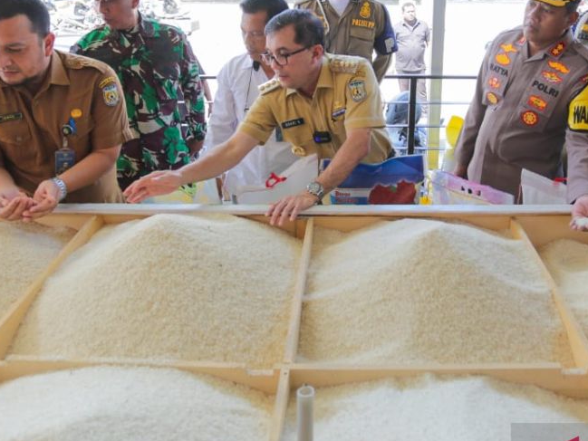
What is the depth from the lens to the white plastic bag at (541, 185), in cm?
172.2
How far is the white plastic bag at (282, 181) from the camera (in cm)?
180.6
